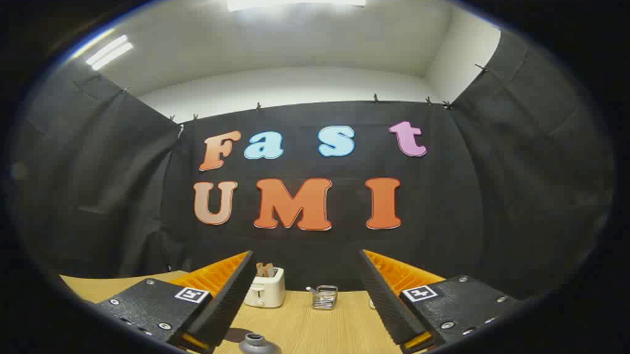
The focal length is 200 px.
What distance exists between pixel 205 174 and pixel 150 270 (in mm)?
761

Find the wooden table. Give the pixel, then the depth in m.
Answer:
(327, 330), 0.417 m

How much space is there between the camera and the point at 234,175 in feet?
3.314

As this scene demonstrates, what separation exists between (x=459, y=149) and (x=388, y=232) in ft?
2.155

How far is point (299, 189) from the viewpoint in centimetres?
93.8

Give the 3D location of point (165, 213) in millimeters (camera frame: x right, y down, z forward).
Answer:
(-890, 243, 956)

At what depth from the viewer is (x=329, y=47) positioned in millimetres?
1651

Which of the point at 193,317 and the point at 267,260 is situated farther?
the point at 267,260

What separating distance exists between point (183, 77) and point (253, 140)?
175.2cm

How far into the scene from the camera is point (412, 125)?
3.200 feet

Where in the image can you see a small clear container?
(324, 297)

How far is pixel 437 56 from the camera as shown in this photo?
1572 millimetres

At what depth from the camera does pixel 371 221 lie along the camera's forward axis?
33.66 inches

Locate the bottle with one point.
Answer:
(261, 348)

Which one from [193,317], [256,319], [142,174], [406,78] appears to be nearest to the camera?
[193,317]

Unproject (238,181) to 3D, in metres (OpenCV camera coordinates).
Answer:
(-0.397, 0.026, 0.997)

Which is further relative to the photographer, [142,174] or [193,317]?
[142,174]

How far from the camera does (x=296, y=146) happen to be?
101.0 centimetres

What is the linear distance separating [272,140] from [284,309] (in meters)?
0.910

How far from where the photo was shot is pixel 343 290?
774 millimetres
